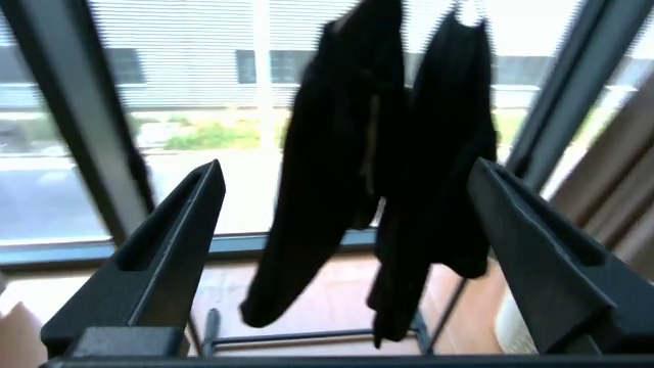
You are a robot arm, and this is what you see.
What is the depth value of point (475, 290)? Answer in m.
around 1.42 m

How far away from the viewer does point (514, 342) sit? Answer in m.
around 1.15 m

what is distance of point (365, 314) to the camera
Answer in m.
around 1.29 m

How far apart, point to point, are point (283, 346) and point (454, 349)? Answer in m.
around 0.62 m

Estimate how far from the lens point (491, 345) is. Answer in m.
around 1.23 m

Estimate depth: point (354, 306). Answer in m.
around 1.32 m

